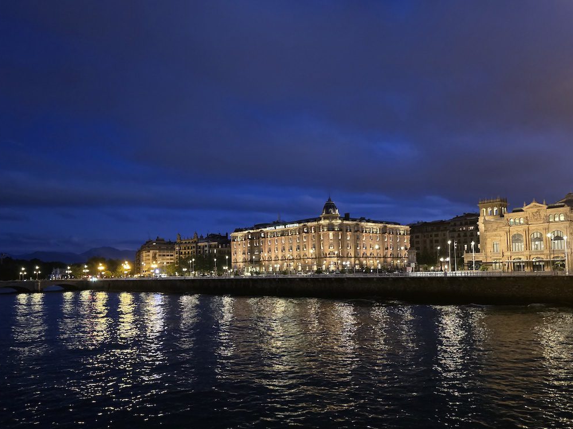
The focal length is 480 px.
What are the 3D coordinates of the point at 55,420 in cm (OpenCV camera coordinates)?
(-1153, 1030, 2411)

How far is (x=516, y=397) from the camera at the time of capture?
25.7 metres

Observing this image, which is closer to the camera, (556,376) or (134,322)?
(556,376)

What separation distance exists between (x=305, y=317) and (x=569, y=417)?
145 ft

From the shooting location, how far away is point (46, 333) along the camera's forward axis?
56.5m

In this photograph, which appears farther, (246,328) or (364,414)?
(246,328)

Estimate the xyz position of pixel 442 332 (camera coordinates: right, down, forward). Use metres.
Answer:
(15.73, 11.93, 48.42)

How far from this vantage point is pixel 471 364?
3397cm

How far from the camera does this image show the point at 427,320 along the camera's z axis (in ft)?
194

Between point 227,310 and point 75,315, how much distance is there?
80.8 feet

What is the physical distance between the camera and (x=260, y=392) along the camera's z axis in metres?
28.4

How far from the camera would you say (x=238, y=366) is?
34.9 metres

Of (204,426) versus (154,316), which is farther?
(154,316)

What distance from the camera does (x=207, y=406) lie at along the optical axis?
84.8 feet

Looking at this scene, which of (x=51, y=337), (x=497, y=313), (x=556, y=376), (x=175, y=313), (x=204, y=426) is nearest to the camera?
(x=204, y=426)

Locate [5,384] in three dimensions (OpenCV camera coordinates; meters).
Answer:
(-18.46, 11.17, 31.79)

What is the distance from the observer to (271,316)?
67826 millimetres

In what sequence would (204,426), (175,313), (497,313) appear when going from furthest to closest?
(175,313)
(497,313)
(204,426)

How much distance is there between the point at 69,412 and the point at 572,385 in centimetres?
2816

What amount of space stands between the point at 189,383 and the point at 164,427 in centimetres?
802

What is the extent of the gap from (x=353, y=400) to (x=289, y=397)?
3625 millimetres

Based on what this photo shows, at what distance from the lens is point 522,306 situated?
239 ft

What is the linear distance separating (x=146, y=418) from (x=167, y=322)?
4107cm
